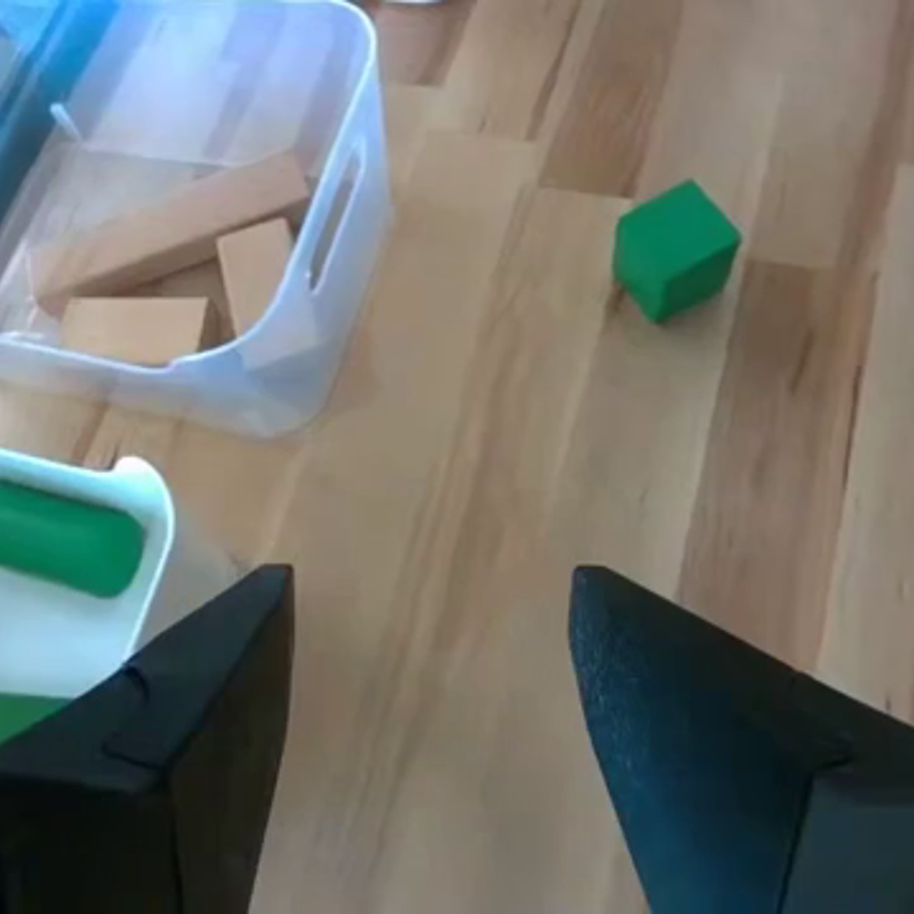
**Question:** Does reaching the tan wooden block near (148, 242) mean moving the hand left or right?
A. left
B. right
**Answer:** A.

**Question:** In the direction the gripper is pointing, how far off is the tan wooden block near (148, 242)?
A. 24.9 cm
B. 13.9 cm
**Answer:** A.

